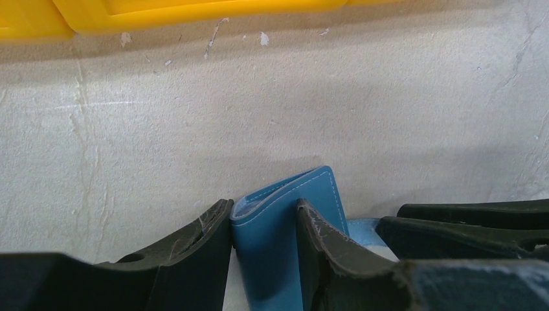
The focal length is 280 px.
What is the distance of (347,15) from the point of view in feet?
0.54

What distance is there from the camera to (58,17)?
0.10 meters

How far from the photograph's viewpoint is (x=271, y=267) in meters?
0.13

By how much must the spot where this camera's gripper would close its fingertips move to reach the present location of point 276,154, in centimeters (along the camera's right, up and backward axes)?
(0.6, 2.7, -1.8)

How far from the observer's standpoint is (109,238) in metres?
0.15

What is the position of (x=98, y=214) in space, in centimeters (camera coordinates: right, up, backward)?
(-9.6, -3.0, -14.7)

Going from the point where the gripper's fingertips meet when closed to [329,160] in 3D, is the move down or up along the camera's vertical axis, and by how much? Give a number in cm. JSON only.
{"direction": "up", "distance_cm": 2.4}

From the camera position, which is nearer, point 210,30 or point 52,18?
point 52,18

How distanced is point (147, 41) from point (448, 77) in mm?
189

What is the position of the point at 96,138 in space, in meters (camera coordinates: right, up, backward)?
(-0.094, 0.010, -0.142)

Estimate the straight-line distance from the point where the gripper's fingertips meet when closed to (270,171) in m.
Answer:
0.03

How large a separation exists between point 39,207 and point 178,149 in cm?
7.4

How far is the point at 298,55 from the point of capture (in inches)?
6.33

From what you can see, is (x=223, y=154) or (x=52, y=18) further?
(x=223, y=154)

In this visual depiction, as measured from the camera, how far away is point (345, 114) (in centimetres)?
17.3

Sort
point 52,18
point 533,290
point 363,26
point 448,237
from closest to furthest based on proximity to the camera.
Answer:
1. point 533,290
2. point 52,18
3. point 448,237
4. point 363,26

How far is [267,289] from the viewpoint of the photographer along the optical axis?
13.4 cm

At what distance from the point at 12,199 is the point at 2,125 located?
1.44 inches

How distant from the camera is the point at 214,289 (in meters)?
0.10

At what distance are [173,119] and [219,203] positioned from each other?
0.178ft

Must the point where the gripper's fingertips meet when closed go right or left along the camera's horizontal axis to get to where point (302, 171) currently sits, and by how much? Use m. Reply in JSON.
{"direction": "right", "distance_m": 0.022}

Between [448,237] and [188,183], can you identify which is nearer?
[448,237]

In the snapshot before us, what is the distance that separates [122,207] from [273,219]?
0.274 feet

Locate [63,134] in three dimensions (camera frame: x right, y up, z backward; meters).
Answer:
(-0.108, 0.012, -0.138)

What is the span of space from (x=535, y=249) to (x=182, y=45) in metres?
0.18

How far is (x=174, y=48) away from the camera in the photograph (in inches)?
5.69

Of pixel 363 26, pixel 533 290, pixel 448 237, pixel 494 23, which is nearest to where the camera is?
pixel 533 290
